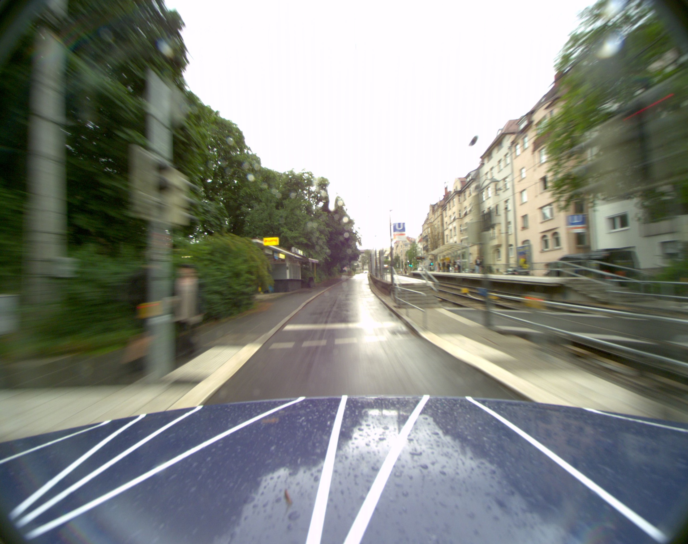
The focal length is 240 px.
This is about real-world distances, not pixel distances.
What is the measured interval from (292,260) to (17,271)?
46.5 feet

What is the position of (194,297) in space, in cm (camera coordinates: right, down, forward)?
(-275, 42, 439)

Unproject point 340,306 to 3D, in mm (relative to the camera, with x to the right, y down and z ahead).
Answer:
(-259, 1558, 11866)

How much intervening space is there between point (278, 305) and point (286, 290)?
7.35 metres

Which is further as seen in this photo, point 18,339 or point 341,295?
point 341,295

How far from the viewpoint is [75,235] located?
31.3ft

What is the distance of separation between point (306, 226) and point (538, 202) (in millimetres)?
27453

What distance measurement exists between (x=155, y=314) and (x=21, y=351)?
3.42 metres

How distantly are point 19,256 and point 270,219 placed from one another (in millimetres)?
18690

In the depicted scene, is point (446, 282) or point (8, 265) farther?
point (446, 282)

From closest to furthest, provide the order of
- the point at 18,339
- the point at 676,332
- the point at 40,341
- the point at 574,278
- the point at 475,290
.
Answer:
1. the point at 40,341
2. the point at 18,339
3. the point at 676,332
4. the point at 574,278
5. the point at 475,290

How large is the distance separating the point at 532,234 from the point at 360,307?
98.1ft

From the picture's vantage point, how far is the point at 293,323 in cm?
803

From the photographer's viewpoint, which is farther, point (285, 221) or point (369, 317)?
point (285, 221)

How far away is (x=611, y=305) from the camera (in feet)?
32.0

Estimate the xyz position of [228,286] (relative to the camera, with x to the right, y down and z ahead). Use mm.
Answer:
(-4076, 418, 8414)

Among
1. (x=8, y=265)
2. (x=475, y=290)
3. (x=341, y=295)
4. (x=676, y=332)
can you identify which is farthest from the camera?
(x=475, y=290)

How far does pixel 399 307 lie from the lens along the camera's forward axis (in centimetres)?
1050

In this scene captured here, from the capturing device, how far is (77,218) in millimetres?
7925

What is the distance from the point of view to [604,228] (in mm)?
20834

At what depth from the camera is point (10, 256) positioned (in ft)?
20.5

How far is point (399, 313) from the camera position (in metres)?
10.0

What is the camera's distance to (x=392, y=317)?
30.3 ft
